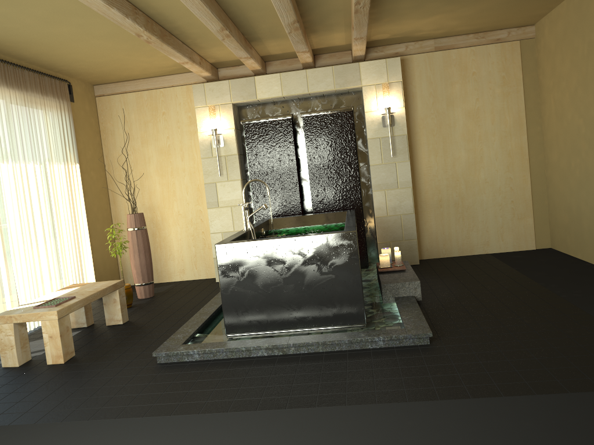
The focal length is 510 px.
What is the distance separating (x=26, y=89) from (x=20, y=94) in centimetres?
14

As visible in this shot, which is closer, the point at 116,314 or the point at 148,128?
the point at 116,314

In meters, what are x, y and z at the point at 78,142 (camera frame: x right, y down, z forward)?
(-2.61, -0.87, 6.14)

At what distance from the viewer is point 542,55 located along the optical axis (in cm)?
589

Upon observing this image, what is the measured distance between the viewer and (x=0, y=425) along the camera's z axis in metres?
2.85

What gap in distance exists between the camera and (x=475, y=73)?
6153 millimetres

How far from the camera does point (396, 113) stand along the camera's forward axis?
597cm

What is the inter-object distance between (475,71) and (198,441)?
5328 mm

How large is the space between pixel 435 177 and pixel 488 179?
627 millimetres

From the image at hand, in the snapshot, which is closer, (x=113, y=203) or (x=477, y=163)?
(x=477, y=163)

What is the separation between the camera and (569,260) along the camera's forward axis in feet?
17.8

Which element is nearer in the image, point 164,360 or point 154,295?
point 164,360

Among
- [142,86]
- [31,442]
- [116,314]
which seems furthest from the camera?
[142,86]

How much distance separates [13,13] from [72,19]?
433 millimetres

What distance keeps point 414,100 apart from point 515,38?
4.45ft

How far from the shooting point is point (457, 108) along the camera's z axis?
6.21 metres

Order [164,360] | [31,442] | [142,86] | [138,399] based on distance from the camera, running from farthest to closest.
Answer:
[142,86]
[164,360]
[138,399]
[31,442]

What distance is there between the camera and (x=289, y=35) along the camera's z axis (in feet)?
15.8

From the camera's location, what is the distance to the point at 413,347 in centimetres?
335

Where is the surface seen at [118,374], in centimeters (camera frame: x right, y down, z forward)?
(-120, 107, 345)

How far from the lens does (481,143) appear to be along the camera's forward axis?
6.21 meters

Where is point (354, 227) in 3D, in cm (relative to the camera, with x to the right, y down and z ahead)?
(44, 10, 398)

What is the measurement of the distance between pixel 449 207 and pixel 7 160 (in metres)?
4.83
